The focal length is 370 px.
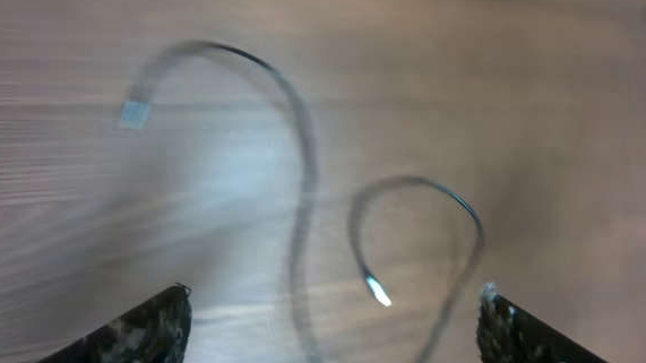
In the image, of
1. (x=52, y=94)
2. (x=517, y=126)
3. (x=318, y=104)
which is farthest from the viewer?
(x=517, y=126)

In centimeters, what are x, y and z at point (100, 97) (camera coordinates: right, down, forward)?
(-21.4, -8.1, 36.0)

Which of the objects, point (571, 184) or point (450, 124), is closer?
point (450, 124)

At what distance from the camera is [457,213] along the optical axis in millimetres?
492

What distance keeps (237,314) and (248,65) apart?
0.27 m

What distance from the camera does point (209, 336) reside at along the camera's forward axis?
37.7cm

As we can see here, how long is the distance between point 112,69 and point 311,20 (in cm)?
22.3

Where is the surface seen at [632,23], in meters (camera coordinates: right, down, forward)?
(0.590, -0.302, 0.665)

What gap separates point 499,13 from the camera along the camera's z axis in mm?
548

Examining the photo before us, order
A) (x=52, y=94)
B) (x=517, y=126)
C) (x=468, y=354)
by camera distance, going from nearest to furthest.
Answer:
(x=52, y=94) → (x=468, y=354) → (x=517, y=126)

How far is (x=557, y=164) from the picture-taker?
565mm

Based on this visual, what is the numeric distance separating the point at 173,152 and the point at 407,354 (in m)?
0.36

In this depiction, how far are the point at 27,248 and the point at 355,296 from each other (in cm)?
32.5

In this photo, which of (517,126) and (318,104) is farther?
(517,126)

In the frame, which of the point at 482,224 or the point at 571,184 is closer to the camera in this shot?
the point at 482,224

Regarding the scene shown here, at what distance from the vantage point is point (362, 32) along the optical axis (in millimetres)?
464

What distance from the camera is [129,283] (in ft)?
1.17

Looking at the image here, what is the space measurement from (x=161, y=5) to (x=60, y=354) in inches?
16.00

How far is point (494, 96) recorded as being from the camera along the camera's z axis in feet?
1.75

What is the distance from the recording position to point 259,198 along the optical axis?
0.40 meters

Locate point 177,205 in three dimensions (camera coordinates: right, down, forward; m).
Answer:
(-0.146, 0.024, 0.376)

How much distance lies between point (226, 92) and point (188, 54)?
0.176ft

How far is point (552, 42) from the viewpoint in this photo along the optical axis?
585mm
